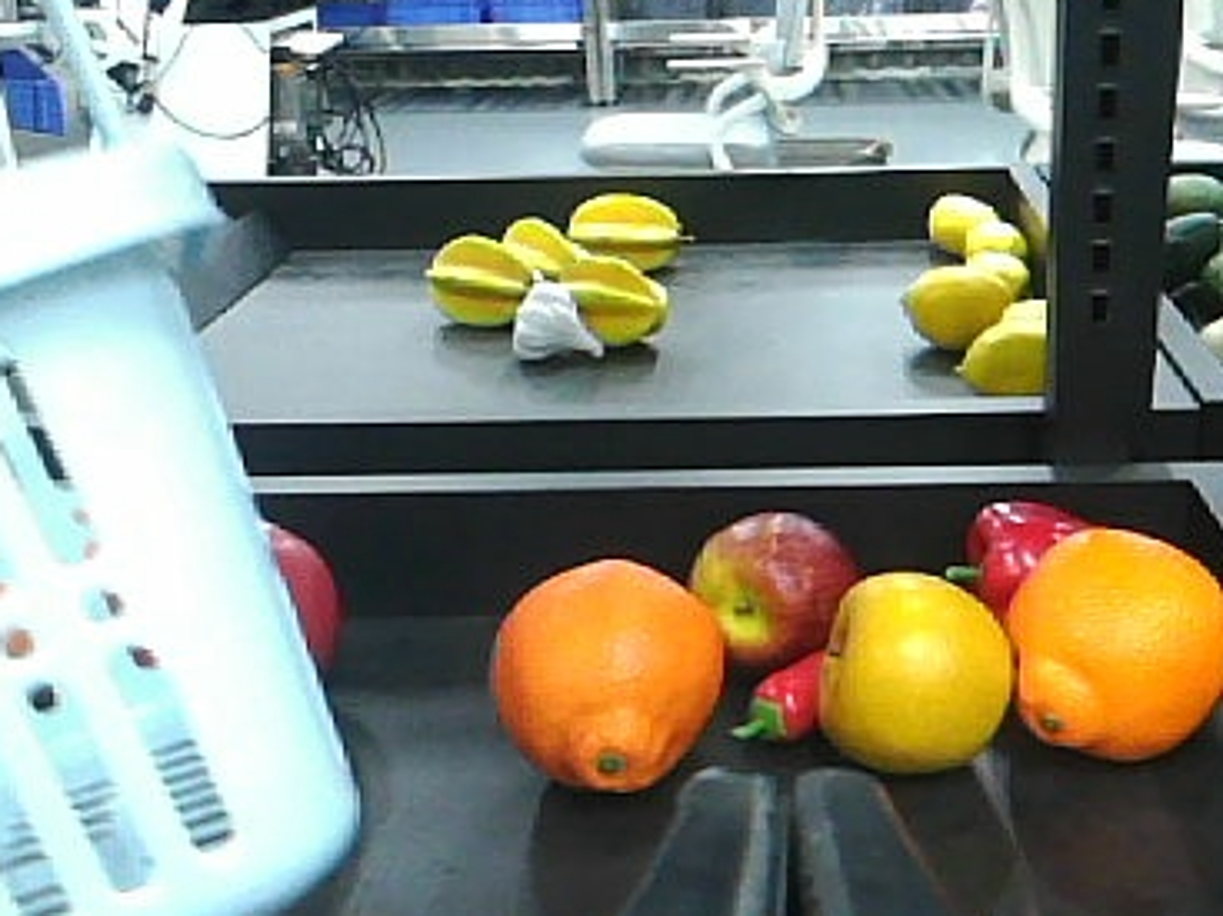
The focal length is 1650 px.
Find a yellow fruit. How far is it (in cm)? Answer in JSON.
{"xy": [921, 667], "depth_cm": 65.9}
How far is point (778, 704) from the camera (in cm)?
71.3
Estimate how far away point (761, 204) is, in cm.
159.4
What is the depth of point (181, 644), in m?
0.334
